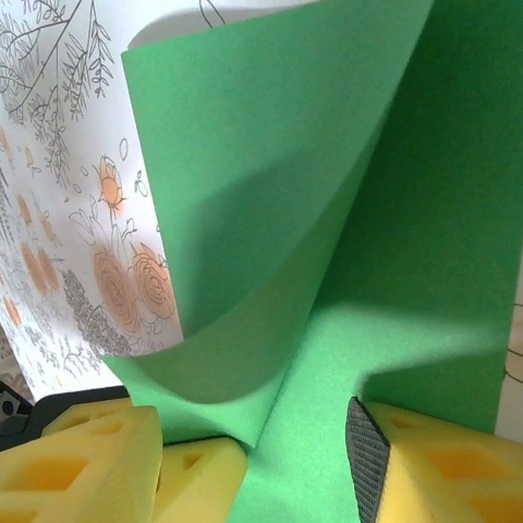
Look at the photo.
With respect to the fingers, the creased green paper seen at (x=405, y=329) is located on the right.
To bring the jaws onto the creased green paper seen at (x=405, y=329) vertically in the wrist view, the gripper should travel 1.1 inches up.
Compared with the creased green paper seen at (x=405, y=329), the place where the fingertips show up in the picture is lower.
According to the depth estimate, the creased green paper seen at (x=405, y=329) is 3.1 inches from the camera.
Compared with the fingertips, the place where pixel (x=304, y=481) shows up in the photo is lower.
